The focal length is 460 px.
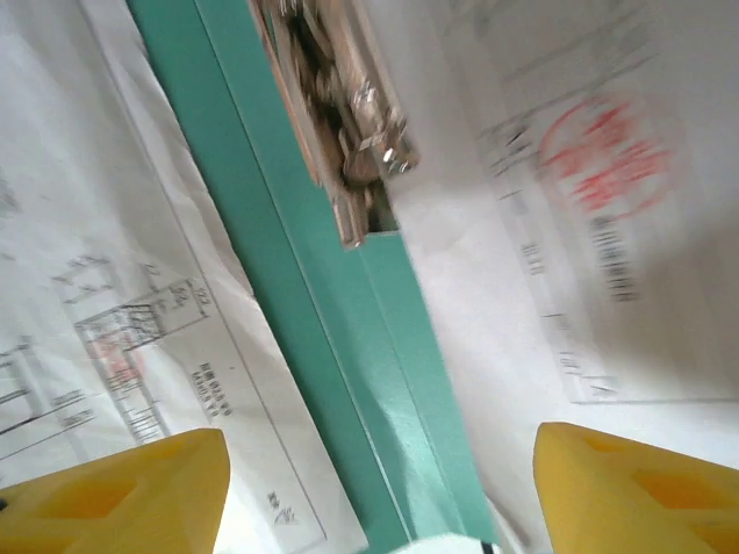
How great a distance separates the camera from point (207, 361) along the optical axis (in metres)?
0.155

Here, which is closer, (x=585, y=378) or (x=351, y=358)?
(x=585, y=378)

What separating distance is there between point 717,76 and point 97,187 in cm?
16.3

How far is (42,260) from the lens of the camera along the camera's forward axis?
0.148 m

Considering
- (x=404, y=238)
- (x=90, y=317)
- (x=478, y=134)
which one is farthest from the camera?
(x=90, y=317)

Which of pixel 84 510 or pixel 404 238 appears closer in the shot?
pixel 84 510

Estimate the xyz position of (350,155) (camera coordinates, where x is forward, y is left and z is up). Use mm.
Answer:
(127, 5, 34)

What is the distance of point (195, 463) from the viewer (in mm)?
79

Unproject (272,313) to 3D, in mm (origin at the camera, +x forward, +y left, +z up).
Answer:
(156, 33, -12)

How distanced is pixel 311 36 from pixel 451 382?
0.338 feet

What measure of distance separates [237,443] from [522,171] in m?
0.126

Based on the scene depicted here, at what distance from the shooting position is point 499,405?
0.420 feet

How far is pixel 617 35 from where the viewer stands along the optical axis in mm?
87

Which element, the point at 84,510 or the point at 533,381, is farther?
the point at 533,381

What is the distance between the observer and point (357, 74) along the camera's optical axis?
0.386ft

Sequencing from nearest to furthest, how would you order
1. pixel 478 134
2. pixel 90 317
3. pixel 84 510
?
pixel 84 510
pixel 478 134
pixel 90 317

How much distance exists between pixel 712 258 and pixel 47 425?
7.60 inches

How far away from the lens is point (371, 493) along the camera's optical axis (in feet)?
0.544

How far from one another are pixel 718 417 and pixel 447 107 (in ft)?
0.299

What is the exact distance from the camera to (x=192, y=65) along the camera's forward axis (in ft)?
0.471

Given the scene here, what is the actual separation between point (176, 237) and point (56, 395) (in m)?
0.066

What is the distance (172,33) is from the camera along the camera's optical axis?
0.142 m

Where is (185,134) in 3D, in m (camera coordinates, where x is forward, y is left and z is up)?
(0.149, 0.060, 0.046)
